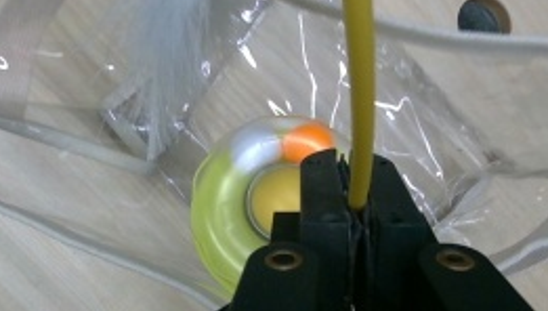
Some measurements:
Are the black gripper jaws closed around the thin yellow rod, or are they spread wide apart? The jaws are closed around the rod.
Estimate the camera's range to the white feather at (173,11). about 34.4 centimetres
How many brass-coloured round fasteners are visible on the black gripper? There are two brass-coloured round fasteners.
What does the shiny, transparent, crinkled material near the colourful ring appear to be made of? Clear plastic
